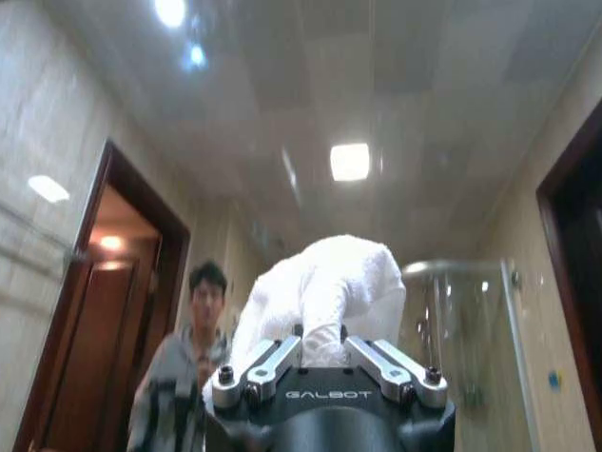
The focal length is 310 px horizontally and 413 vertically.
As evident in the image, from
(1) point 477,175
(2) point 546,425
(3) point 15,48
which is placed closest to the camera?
(3) point 15,48

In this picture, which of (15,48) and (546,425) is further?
(546,425)

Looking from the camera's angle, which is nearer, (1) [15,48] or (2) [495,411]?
(1) [15,48]

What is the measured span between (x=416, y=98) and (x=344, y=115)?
33.9 cm

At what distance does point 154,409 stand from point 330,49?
4.171 ft

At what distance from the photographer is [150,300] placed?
162.9 cm

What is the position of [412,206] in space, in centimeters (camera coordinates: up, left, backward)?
(9.7, -73.0, -200.2)

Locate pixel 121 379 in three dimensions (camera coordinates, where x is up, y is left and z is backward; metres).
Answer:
(-0.570, 0.894, -1.508)

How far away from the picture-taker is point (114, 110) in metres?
1.407

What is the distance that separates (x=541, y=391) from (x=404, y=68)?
1.265m

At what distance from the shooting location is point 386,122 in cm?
154.7

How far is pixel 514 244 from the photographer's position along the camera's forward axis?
1660mm

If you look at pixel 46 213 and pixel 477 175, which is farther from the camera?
pixel 477 175

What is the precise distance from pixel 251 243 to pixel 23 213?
134.1cm

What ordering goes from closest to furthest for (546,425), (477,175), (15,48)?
(15,48) → (546,425) → (477,175)

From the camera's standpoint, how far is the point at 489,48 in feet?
4.170

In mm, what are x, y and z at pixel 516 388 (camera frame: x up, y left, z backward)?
(-646, -1141, -1592)

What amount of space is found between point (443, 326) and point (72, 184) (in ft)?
7.181

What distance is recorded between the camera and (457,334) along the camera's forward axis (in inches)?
81.32

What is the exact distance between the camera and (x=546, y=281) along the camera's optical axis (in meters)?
1.362

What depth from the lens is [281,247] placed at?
2349 mm

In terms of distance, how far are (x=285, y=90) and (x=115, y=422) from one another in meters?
1.429

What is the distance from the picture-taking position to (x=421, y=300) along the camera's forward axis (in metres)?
2.209
